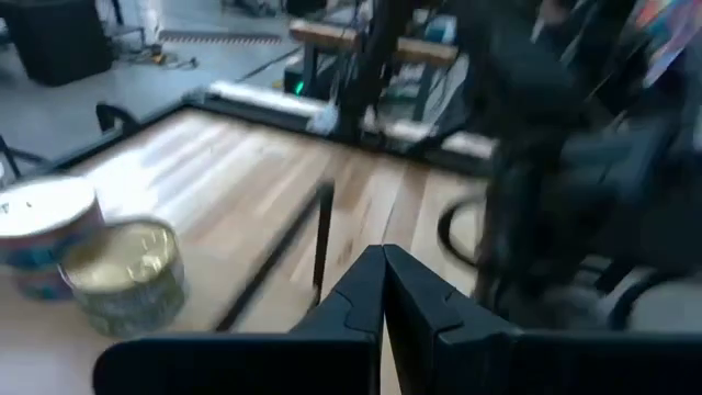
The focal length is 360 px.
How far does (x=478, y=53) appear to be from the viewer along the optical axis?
0.281 m

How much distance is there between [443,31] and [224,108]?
1.395 metres

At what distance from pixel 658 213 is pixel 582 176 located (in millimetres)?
38

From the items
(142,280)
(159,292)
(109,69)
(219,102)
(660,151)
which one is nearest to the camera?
(660,151)

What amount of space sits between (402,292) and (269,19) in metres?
6.436

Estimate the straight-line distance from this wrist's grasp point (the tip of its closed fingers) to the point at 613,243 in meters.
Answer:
0.146

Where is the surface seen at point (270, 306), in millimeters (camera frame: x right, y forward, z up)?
(-81, 347, -104)

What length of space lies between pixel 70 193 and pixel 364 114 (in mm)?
495

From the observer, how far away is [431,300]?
0.069m

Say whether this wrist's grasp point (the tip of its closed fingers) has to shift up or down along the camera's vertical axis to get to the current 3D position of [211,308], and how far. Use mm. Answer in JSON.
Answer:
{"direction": "down", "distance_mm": 83}

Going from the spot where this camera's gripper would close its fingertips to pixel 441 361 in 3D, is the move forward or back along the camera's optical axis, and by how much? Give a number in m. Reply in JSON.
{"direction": "back", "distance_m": 0.053}

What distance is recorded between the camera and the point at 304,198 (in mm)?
576

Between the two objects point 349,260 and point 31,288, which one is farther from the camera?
point 349,260

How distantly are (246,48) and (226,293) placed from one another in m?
4.732

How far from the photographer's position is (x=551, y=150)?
22.1cm

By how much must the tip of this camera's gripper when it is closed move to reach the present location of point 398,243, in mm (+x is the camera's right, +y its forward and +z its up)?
(55, 401, -42)

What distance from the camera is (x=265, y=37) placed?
16.262ft

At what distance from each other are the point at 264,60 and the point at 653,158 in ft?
14.503

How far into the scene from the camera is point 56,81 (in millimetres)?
2970

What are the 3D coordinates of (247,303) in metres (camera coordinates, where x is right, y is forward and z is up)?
(-0.104, 0.347, -0.101)

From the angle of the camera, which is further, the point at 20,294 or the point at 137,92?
the point at 137,92

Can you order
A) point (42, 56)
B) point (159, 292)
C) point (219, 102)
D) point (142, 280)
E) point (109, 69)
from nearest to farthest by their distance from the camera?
point (142, 280), point (159, 292), point (219, 102), point (42, 56), point (109, 69)

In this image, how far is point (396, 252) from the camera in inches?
3.83

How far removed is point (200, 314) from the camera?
0.328 m

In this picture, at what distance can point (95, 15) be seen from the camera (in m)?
3.142

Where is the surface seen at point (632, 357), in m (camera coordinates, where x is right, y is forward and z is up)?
(0.028, 0.035, -0.016)
